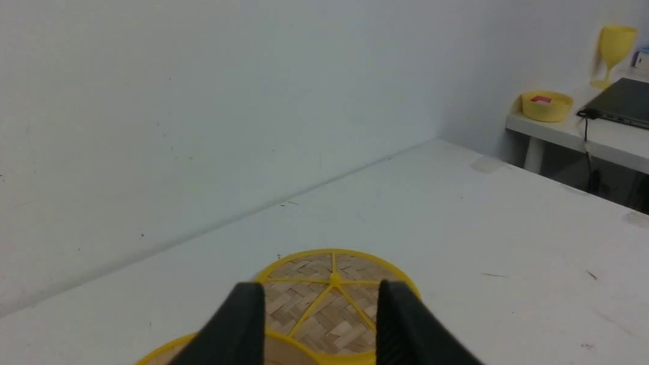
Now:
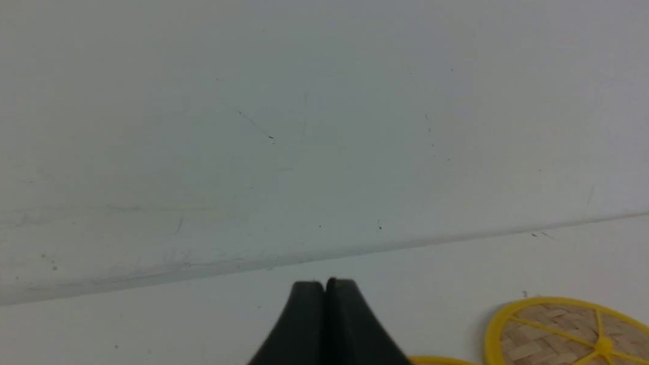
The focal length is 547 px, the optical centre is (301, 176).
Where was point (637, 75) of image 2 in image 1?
[325, 55]
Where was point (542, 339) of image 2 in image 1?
[290, 289]
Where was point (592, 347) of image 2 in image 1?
[327, 283]
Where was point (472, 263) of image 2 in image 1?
[233, 243]
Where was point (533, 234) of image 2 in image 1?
[281, 203]
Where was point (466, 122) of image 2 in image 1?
[195, 120]
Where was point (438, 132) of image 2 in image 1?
[171, 134]
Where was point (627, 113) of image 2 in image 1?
[327, 87]
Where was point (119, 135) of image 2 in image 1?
out of view
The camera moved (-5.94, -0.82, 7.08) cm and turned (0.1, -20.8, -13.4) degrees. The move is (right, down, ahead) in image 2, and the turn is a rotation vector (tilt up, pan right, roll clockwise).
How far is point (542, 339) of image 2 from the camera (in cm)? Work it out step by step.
In image 1: (290, 289)
Lens distortion: small
With the camera's turn undone = (290, 289) rotated by (-0.1, 20.8, 13.4) degrees = (466, 314)
Shift in x = 466 - 542 = -76 px
Pixels from centre = 466 - 301 = 165 px
Depth = (focal length * move right - pixels from centre * move ahead) / shift = (547 * (-5.94) - 165 * 7.08) / (-76) = (-3249.18 - 1168.2) / (-76) = -4417.38 / (-76) = 58.1 cm
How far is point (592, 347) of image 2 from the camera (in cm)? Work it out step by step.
In image 1: (327, 283)
Lens distortion: small
With the camera's turn undone = (327, 283) rotated by (-0.1, 20.8, 13.4) degrees = (508, 320)
Shift in x = 508 - 592 = -84 px
Pixels from centre = 508 - 301 = 207 px
Depth = (focal length * move right - pixels from centre * move ahead) / shift = (547 * (-5.94) - 207 * 7.08) / (-84) = (-3249.18 - 1465.56) / (-84) = -4714.74 / (-84) = 56.1 cm
